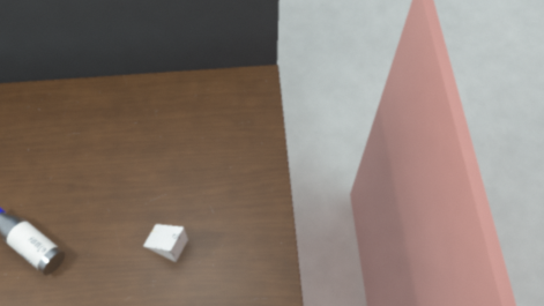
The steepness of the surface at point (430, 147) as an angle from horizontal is 90 deg.
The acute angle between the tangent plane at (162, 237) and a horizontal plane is 45 deg.
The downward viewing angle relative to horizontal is 64 deg.
